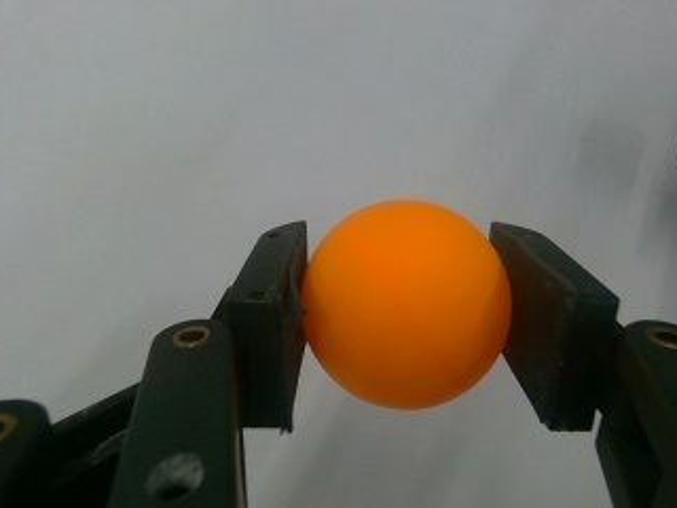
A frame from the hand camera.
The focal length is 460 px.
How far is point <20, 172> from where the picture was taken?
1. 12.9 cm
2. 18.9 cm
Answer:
2
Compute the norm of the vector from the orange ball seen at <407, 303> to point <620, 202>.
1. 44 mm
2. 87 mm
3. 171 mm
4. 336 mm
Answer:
3
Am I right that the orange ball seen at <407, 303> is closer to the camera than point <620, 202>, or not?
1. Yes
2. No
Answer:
1
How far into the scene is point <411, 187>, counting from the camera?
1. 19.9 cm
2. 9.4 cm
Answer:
1
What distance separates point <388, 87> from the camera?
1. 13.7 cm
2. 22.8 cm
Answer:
2
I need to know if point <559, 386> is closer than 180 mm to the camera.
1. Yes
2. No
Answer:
1
